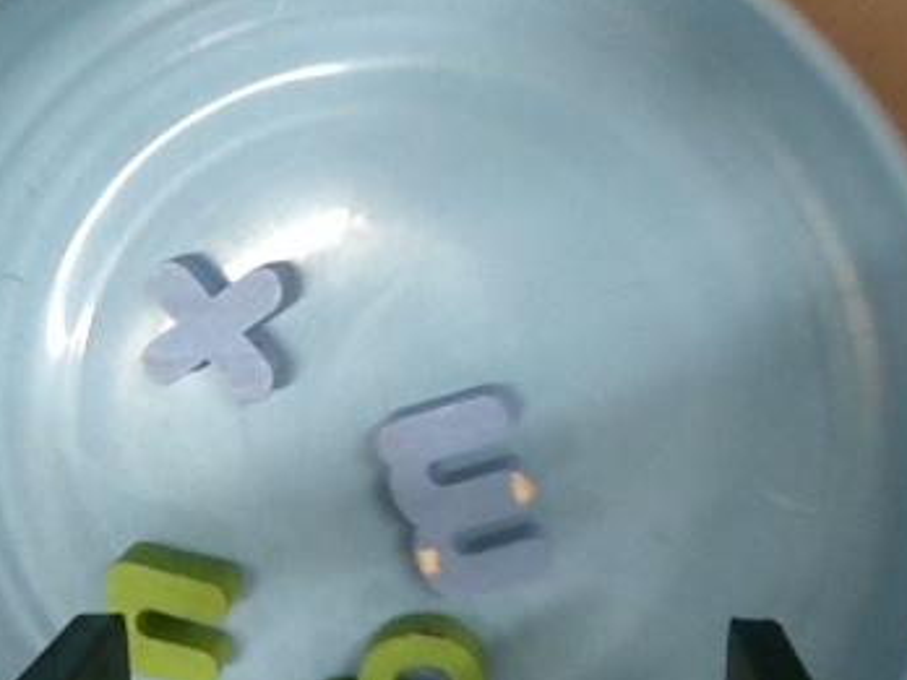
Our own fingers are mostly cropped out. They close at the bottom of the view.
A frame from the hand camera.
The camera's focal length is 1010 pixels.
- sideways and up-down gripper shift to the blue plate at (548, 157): right: 21 mm; up: 85 mm
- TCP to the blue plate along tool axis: 23 mm
